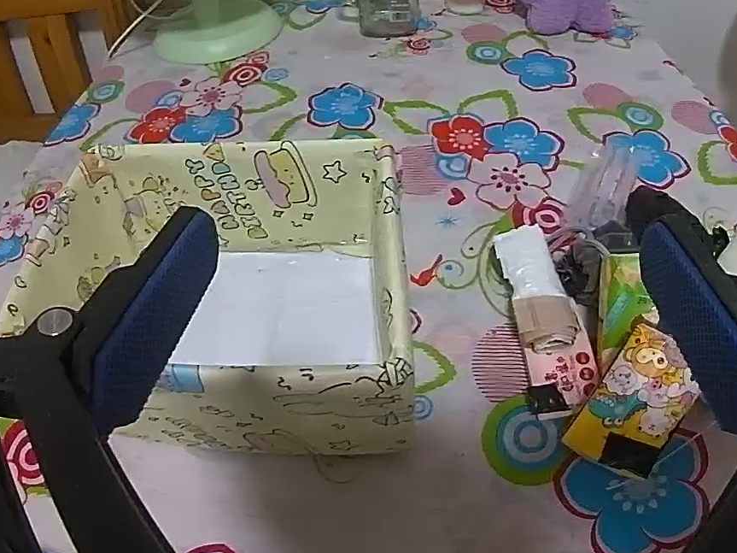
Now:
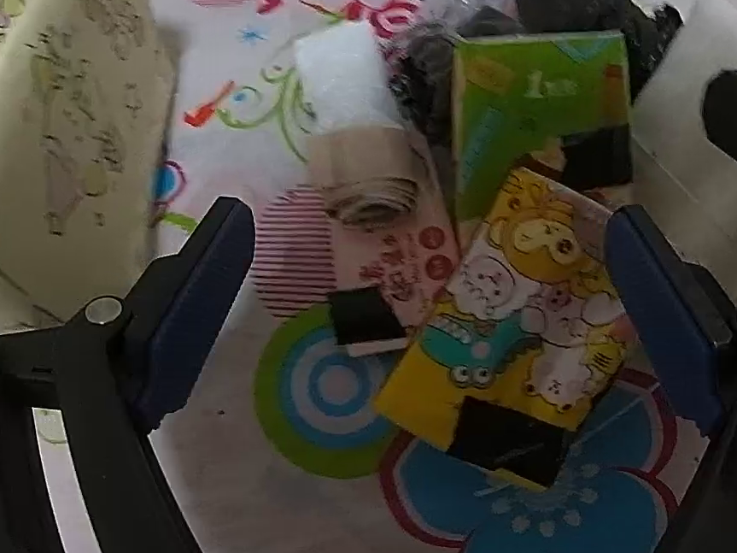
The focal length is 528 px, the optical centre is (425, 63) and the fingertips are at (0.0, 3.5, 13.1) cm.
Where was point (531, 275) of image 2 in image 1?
[644, 374]
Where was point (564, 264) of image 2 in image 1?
[660, 369]
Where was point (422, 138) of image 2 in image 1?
[573, 301]
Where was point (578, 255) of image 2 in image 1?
[666, 365]
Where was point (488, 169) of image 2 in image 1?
[620, 323]
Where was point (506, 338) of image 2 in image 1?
[631, 403]
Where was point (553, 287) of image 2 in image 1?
[654, 379]
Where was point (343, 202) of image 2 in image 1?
[538, 339]
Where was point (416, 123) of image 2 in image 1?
[571, 292]
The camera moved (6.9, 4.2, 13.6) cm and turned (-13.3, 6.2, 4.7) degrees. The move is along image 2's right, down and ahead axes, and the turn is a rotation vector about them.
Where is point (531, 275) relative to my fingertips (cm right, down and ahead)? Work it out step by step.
Match in image 1: (644, 374)
Lens distortion: too large to triangulate
Depth ~ 12.0 cm
Right of the camera ~ 2.6 cm
Down from the camera ~ 5.2 cm
Offset = (right, down, depth) - fingertips = (2.6, 5.2, 12.0) - (0.0, 3.5, 13.1) = (2.6, 1.7, -1.1) cm
If I closed now, would that point be between the fingertips? maybe
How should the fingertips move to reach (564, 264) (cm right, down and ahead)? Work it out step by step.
Match in image 1: (660, 369)
Lens distortion: too large to triangulate
Depth ~ 11.9 cm
Right of the camera ~ 3.4 cm
Down from the camera ~ 4.9 cm
Offset = (right, down, depth) - fingertips = (3.4, 4.9, 11.9) - (0.0, 3.5, 13.1) = (3.4, 1.4, -1.2) cm
If I closed now, would that point be between the fingertips? maybe
